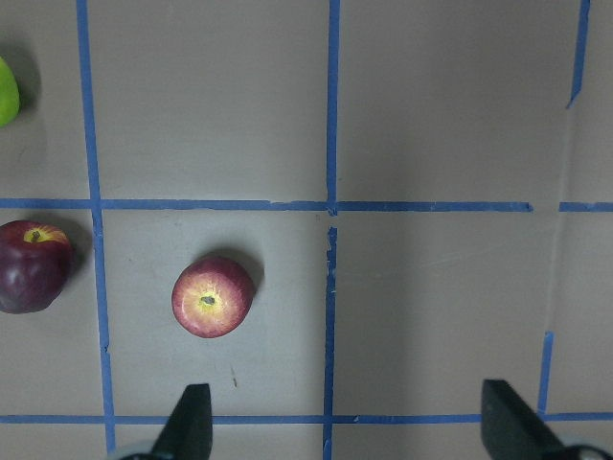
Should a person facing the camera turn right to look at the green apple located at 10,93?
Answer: Yes.
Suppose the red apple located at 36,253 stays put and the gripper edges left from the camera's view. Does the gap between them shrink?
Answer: Yes.
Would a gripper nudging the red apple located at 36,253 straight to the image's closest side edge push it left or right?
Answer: Left.
